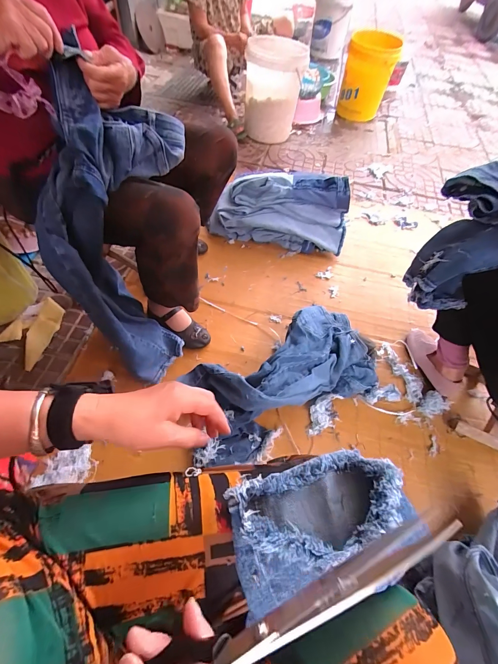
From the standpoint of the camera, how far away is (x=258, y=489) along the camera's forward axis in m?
0.257

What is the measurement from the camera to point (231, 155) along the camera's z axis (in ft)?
2.678

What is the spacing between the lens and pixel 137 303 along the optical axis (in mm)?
839

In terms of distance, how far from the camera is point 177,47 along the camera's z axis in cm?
205.1

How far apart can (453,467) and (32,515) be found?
89.0 cm

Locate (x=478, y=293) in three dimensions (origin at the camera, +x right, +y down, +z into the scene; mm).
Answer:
(541, -90, 692)

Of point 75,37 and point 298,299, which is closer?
point 75,37

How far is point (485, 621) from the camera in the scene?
0.442m

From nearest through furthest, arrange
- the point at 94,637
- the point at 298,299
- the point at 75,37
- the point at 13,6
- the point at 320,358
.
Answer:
1. the point at 94,637
2. the point at 13,6
3. the point at 75,37
4. the point at 320,358
5. the point at 298,299

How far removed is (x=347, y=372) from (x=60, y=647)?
0.713 metres

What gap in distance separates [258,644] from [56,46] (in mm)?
725

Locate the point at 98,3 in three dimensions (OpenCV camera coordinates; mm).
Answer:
(-302, -660, 590)

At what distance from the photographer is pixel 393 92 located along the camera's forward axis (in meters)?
1.927

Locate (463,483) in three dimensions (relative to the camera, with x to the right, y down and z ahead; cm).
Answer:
(53.3, 37.6, 72.8)

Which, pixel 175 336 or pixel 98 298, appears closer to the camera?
pixel 98 298

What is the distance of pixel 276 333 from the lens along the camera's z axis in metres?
0.926

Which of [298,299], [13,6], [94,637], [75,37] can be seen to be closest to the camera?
[94,637]

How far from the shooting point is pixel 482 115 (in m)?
1.939

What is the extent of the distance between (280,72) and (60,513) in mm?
1671

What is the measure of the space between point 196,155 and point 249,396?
2.148 ft

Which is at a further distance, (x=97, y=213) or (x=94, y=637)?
(x=97, y=213)

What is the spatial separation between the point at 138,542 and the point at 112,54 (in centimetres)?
68.6

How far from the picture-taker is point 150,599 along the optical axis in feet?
0.852
